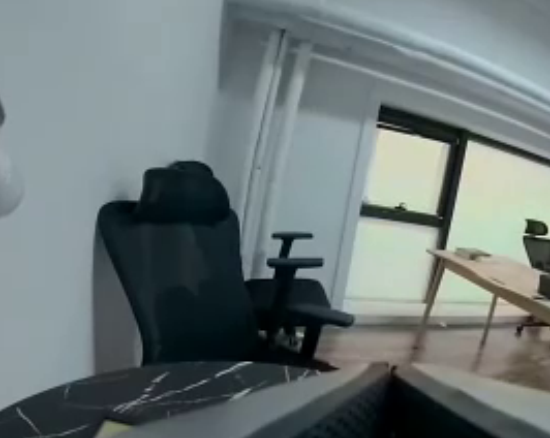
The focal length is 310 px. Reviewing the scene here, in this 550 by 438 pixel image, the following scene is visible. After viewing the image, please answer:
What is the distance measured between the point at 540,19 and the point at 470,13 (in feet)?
2.825

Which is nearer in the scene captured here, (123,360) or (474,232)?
(123,360)

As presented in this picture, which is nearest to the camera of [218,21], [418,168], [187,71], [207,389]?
[207,389]

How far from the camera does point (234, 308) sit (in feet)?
4.013

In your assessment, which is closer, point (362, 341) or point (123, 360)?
point (123, 360)

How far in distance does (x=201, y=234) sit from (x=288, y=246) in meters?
0.869

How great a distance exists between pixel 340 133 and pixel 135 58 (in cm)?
161.7

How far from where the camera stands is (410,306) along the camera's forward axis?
8.456 feet

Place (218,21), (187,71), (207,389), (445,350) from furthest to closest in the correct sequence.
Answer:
(445,350), (218,21), (187,71), (207,389)

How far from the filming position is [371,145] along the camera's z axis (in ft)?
7.473

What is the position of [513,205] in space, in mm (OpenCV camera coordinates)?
(2392, -141, 2518)

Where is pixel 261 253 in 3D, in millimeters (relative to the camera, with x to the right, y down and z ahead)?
(-97, 238, 2240)

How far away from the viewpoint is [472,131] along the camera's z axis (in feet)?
7.690

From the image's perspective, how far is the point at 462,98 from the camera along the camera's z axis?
83.01 inches

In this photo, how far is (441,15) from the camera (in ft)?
6.207

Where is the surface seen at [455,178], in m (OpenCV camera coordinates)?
(1.601, -0.378, 2.449)

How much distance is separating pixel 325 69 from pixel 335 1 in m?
0.498

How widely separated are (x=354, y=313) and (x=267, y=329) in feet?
4.011

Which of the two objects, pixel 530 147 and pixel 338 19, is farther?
pixel 530 147

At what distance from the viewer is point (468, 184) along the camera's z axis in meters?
2.492

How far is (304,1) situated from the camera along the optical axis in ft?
5.174

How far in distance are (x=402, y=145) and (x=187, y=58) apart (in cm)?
179.6

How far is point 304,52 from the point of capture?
77.42 inches
